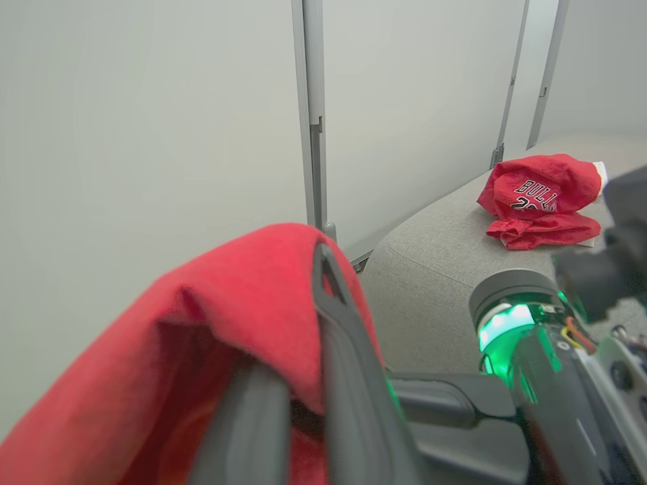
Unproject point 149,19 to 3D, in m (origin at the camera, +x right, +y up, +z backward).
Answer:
(-0.228, 0.293, -0.407)

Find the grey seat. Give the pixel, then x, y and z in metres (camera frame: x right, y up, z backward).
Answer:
[441, 263], at (0.173, -0.031, -0.492)

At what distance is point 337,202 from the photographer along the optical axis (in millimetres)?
823

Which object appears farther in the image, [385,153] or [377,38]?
[385,153]

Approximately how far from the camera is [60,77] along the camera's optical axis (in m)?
0.363

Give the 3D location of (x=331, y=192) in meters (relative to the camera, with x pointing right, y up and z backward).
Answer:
(0.019, 0.122, -0.795)

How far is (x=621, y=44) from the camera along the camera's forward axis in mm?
1051

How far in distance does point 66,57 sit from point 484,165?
4.791ft

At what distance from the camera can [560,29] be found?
3.814 feet

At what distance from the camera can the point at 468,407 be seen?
9.7 cm

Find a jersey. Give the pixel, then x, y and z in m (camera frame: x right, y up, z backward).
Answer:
[539,195], at (0.294, 0.064, -0.452)

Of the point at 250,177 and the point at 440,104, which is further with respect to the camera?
the point at 440,104

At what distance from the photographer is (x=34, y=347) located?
0.437 m

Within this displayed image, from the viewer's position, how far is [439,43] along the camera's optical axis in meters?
0.882

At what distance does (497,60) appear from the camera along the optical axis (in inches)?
45.61

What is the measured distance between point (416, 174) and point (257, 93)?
2.091 ft

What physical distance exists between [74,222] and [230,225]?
0.243 metres

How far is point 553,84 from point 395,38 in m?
0.890

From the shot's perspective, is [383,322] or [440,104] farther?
[440,104]
